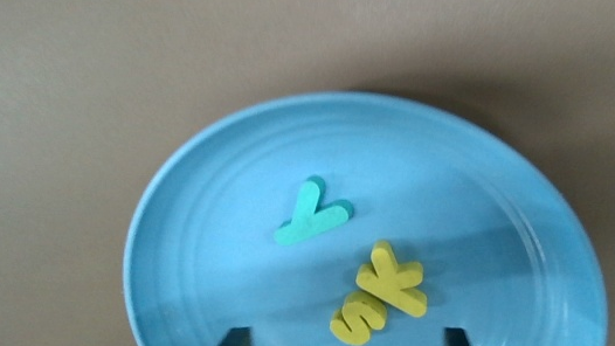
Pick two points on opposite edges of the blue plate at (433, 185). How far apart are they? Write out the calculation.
Real size ≈ 18.7 cm
Edges: (124, 271), (599, 271)
Size in the image = 599 − 124 = 475 px
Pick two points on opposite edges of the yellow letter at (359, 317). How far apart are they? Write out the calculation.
Real size ≈ 2.5 cm
Edges: (342, 340), (375, 298)
Size in the image = √((375 − 342)² + (340 − 298)²) = 53 px
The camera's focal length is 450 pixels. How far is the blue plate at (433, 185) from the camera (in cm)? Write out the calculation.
Depth = focal length × real size / size in the image = 450 × 18.7 / 475 = 17.7 cm
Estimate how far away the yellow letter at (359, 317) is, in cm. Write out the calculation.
Depth = focal length × real size / size in the image = 450 × 2.5 / 53 = 21.2 cm
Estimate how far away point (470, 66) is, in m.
0.17
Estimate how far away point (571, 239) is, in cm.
16.2
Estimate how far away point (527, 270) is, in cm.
18.3
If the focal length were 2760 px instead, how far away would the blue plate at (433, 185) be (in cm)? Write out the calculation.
Depth = focal length × real size / size in the image = 2760 × 18.7 / 475 = 108.7 cm
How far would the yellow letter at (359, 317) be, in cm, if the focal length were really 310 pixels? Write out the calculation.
Depth = focal length × real size / size in the image = 310 × 2.5 / 53 = 14.6 cm
